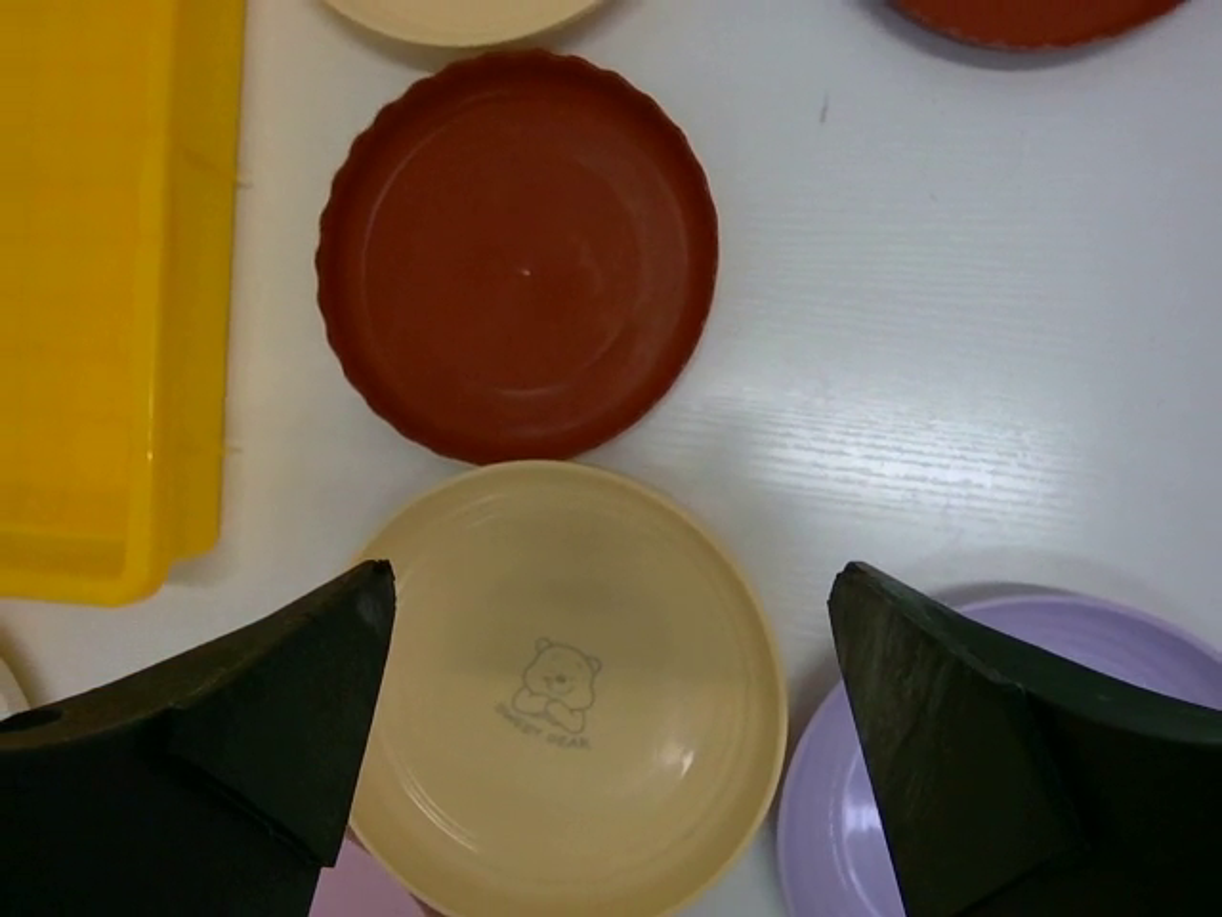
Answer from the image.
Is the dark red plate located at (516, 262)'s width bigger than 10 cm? Yes
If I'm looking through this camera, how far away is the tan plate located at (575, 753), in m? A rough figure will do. 0.32 m
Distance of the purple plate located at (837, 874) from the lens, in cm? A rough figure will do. 31 cm
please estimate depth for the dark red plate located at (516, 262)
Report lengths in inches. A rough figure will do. 13 in
